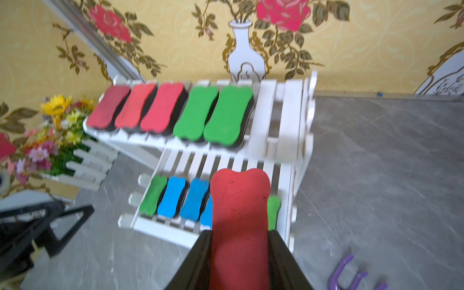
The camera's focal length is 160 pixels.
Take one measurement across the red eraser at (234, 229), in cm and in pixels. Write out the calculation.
Actual span ≈ 3.0 cm
Edge pixels: (212, 229), (267, 229)
Apparent span = 267 - 212 = 55 px
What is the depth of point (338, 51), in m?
0.43
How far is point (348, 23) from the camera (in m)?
0.38
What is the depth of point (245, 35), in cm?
46.3
